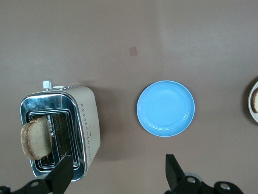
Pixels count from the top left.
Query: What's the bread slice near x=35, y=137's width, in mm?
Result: Probably around 69 mm.
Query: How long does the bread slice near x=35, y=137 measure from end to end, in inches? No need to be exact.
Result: around 4 in
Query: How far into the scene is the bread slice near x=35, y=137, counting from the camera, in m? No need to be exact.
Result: Around 0.37 m.
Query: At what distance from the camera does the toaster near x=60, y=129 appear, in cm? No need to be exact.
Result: It's about 42 cm away.
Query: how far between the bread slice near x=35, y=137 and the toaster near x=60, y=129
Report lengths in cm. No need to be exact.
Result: ~6 cm
